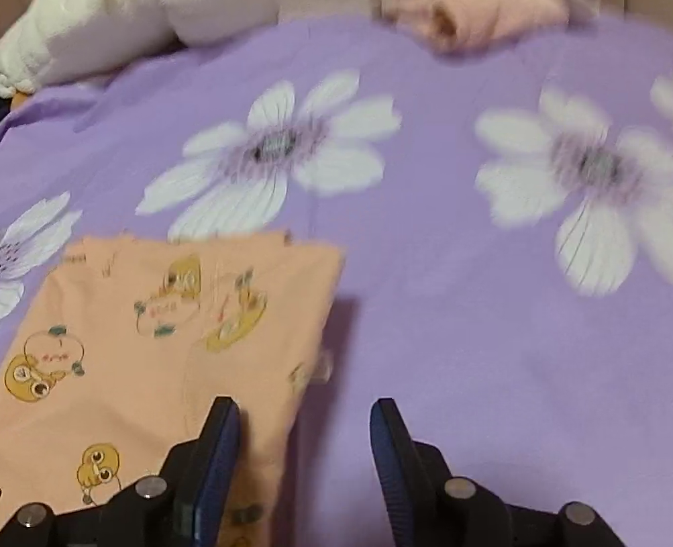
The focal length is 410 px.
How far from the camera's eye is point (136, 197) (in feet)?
1.173

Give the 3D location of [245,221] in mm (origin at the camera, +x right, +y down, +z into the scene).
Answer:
(-67, -39, 298)

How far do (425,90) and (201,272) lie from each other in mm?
317

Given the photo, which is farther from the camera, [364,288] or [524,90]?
[524,90]

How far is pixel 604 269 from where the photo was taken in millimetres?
209

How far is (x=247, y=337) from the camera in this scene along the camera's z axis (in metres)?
0.165

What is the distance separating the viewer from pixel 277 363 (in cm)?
15.1

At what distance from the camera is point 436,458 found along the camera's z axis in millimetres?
89

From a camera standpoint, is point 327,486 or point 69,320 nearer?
point 327,486

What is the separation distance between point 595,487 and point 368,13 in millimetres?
720

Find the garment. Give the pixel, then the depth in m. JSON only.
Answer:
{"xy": [145, 364], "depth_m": 0.179}

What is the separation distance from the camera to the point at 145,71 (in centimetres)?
48.9

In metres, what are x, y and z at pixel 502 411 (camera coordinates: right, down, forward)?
(0.073, 0.058, 0.162)

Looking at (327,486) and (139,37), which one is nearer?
(327,486)

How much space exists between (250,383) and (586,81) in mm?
486

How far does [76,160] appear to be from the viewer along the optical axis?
1.505 ft

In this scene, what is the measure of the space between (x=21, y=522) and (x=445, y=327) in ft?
0.621

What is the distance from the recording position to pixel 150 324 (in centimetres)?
19.5
